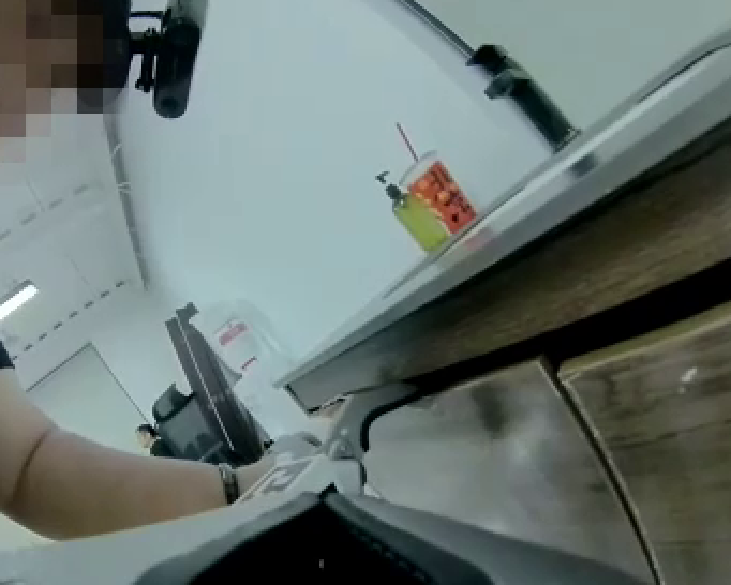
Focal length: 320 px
Query: Between the surface at (x=530, y=410) and the surface at (x=221, y=99), which is at greater depth?
Result: surface at (x=221, y=99)
Query: Tell me the distance from the viewpoint to the surface at (x=245, y=67). (in inches) Leave out the unit.
Result: 33.5
Query: Depth estimate for the surface at (x=573, y=226), please. (in inches) Leave out the unit.
Result: 5.3
